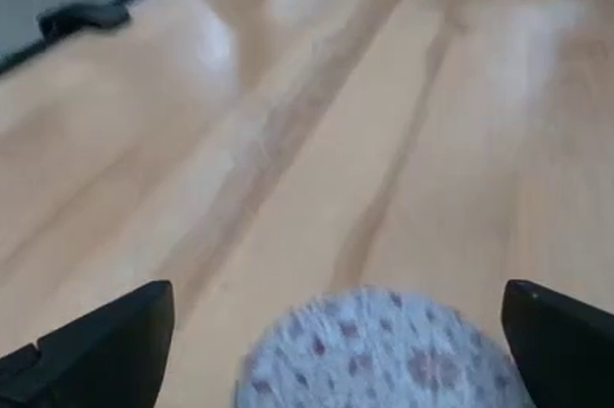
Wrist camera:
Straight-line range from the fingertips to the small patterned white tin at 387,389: 2.3 cm.
